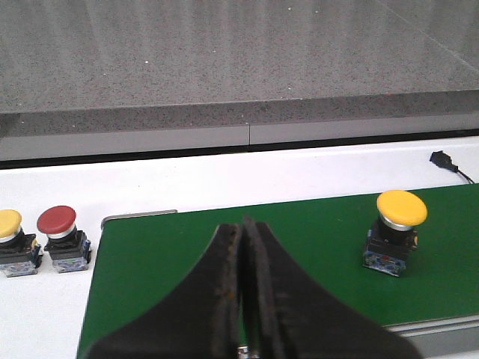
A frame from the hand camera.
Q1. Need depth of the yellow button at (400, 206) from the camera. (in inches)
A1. 12.5 in

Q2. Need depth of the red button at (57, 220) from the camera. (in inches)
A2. 15.2 in

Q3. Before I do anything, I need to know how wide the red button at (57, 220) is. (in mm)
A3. 38 mm

